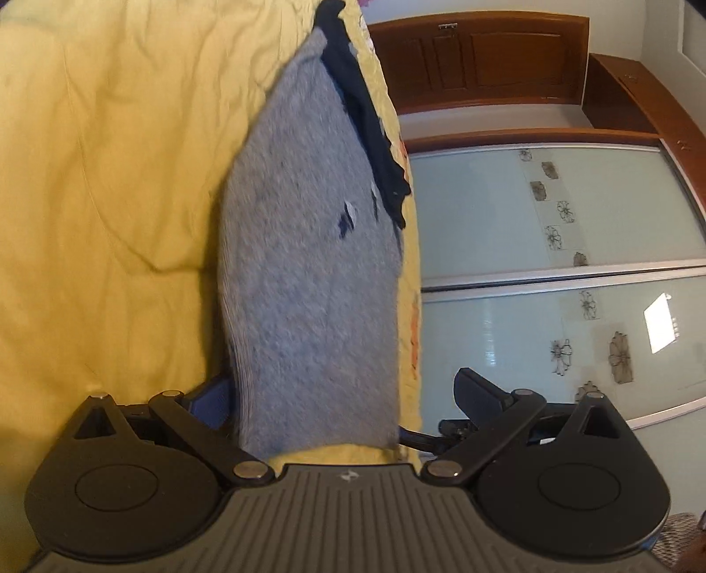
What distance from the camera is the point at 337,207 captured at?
32.3cm

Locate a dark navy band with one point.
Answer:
(375, 146)

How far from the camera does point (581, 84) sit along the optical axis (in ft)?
6.006

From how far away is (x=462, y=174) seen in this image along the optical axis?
146.9cm

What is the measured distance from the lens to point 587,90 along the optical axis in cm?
181.5

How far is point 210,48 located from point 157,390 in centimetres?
17.7

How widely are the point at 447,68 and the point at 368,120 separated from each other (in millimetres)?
2319

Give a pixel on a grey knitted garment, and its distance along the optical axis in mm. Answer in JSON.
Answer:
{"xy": [308, 273], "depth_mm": 247}

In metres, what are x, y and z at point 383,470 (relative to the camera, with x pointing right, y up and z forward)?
(0.007, -0.036, 0.059)

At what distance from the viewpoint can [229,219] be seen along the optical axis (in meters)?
0.156

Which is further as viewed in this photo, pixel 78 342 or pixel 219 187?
pixel 219 187

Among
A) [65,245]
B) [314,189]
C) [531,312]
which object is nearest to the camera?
[65,245]

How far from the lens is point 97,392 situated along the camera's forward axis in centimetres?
8.3

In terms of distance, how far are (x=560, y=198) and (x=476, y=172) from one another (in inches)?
17.10

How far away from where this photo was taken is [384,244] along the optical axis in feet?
1.711

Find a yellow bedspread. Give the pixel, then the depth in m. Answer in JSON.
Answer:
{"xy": [110, 176], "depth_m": 0.091}

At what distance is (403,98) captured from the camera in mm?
2362

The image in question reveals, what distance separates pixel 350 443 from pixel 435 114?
2.820m

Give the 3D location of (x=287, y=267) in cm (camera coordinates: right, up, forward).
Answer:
(-4.0, 1.7, 21.7)

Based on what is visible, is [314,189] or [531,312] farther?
[531,312]
